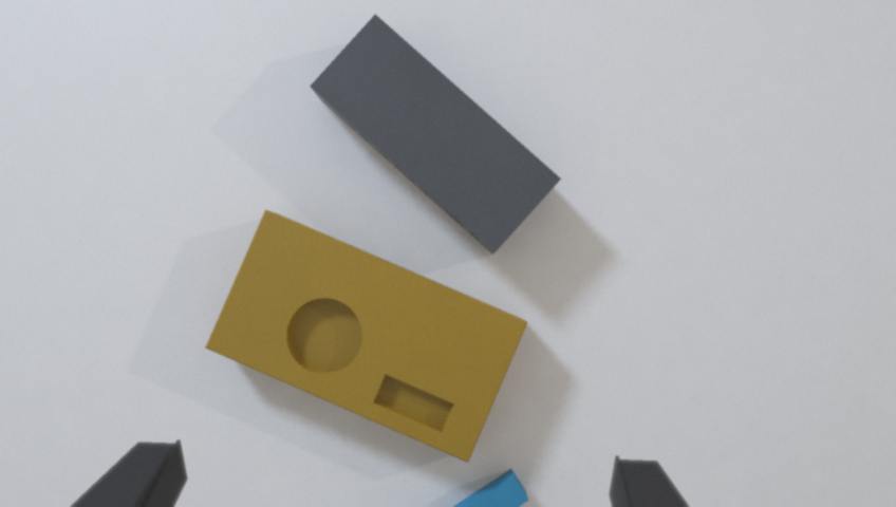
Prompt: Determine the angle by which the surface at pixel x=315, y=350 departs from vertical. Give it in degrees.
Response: 90°

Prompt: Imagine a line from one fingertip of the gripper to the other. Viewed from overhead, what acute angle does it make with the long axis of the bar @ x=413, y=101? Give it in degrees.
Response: 40°

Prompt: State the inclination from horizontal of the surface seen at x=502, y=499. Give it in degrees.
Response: 0°

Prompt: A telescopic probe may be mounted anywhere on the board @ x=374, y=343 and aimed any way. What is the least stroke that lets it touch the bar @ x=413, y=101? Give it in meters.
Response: 0.015 metres

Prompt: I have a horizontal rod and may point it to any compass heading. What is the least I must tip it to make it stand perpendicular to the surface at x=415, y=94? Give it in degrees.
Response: 90°

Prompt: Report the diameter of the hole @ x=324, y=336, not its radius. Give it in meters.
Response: 0.023 metres

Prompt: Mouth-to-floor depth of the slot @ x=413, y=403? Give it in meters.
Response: 0.004 metres

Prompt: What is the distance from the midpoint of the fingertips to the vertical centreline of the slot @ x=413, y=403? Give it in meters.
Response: 0.003 metres

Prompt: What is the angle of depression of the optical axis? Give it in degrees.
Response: 88°

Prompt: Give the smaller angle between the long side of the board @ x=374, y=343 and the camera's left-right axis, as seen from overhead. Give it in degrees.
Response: 23°

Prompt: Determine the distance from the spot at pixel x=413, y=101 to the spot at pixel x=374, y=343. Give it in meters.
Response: 0.073 metres

